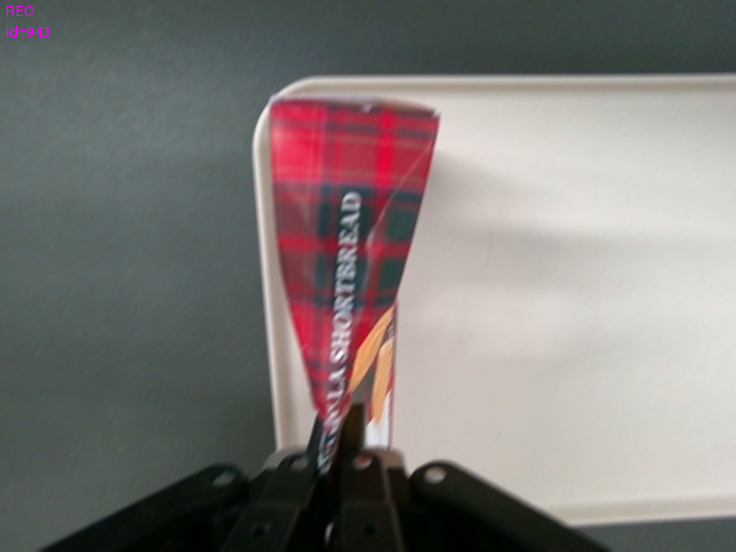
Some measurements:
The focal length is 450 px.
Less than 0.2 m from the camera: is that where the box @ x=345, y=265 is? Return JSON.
{"value": true}
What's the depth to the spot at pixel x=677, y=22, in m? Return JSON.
{"value_m": 0.227}
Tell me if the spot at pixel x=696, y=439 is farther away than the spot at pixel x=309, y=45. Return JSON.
{"value": true}
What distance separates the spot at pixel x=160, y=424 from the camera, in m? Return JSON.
{"value_m": 0.263}
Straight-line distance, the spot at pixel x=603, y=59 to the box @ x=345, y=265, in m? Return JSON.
{"value_m": 0.208}
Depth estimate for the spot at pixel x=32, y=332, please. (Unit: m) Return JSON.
{"value_m": 0.246}
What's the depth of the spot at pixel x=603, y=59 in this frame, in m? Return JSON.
{"value_m": 0.229}
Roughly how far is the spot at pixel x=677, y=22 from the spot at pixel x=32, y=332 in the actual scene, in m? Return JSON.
{"value_m": 0.380}
